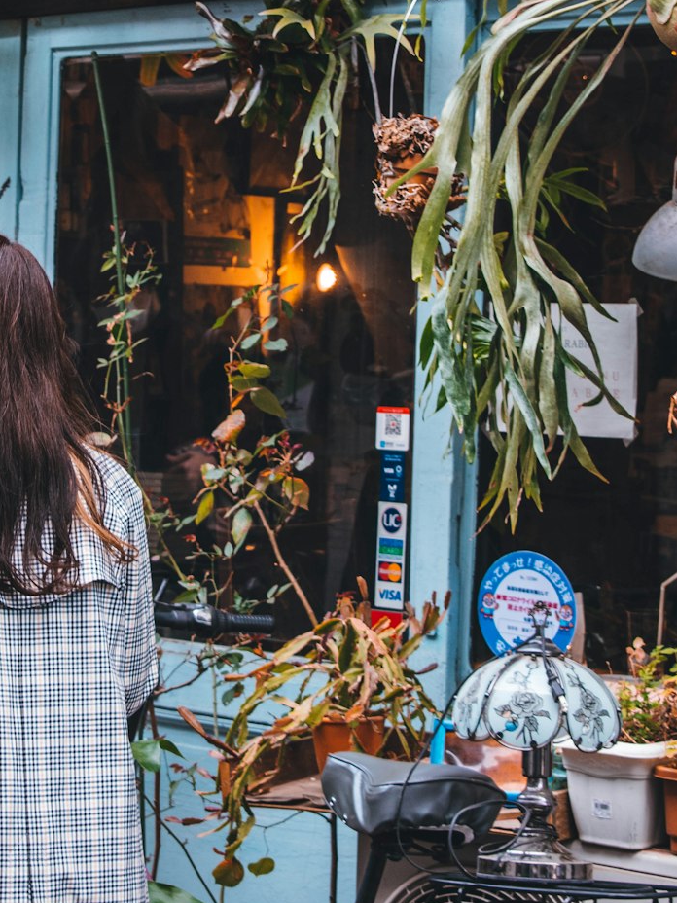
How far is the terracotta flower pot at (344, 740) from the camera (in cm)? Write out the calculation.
Opposite edges: (314, 748), (386, 729)
Real size: about 18.9 cm
Size in the image = sqrt((386 - 314)^2 + (748 - 729)^2) = 74 px
Focal length: about 1600 px
Distance from the camera = focal length * real size / size in the image = 1600 * 18.9 / 74 = 408.6 cm
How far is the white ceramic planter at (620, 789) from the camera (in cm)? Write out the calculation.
Opposite edges: (619, 741), (619, 848)
Real size: about 23.9 cm
Size in the image = 848 - 741 = 107 px
Distance from the camera = focal length * real size / size in the image = 1600 * 23.9 / 107 = 357.4 cm
